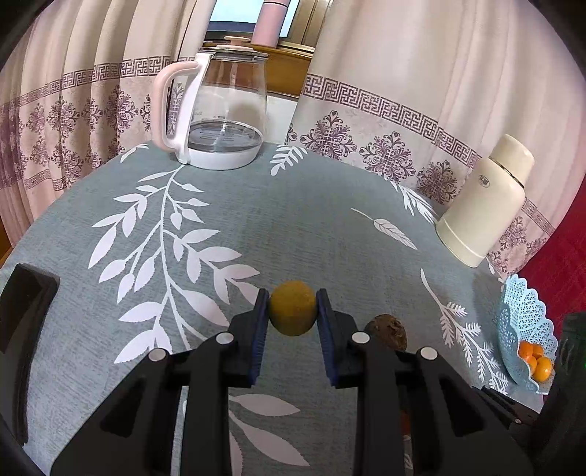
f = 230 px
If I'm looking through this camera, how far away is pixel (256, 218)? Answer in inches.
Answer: About 9.9 in
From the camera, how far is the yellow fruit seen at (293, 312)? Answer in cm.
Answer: About 10.7 cm
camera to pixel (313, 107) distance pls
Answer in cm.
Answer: About 40.6 cm
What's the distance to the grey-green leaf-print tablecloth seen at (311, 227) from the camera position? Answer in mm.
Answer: About 264 mm
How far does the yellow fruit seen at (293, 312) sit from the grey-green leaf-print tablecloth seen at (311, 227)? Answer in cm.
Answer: About 16.6 cm
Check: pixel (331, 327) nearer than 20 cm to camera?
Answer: Yes
